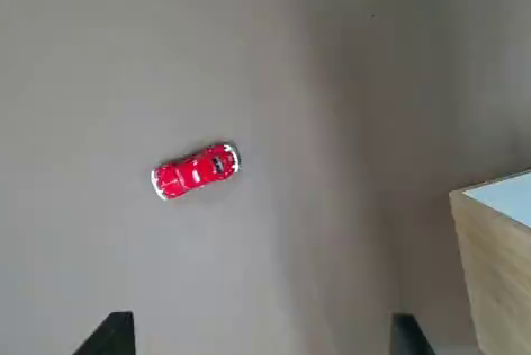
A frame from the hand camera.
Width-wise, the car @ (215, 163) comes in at 0.042 m.
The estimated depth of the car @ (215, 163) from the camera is 0.579 m.
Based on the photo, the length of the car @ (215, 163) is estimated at 0.120 m.
